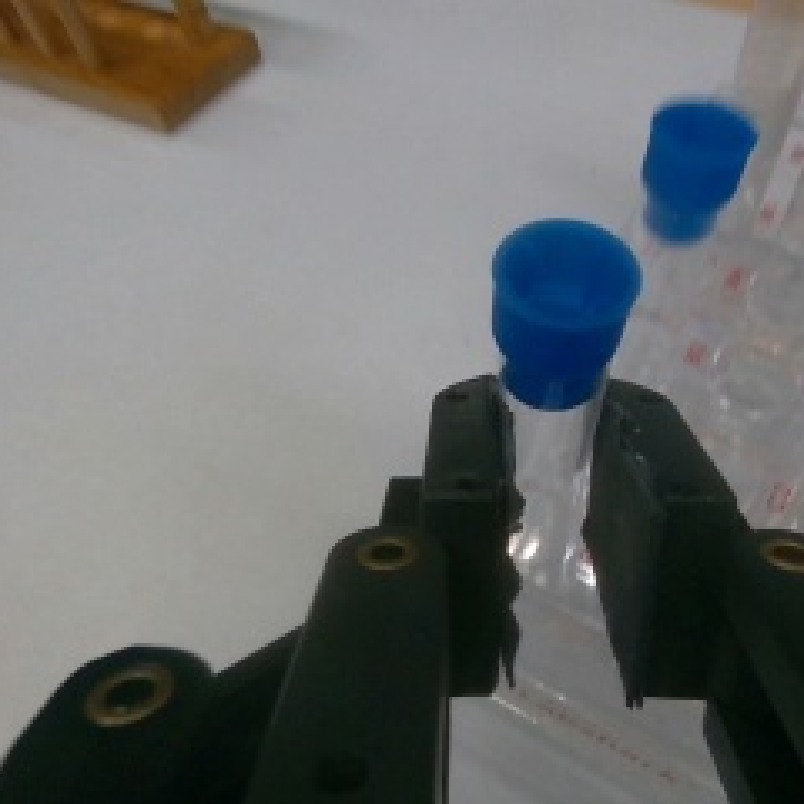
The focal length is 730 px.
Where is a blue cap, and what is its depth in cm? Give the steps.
Position in the image: (567, 266)
Edges: (566, 222), (566, 407)
Span in the image = 407 - 222 = 185 px
Actual span ≈ 1.9 cm
Depth = focal length × actual span / span in the image = 730 × 1.9 / 185 = 7.5 cm
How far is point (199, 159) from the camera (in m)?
0.309
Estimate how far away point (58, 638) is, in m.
0.192
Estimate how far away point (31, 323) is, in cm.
25.8
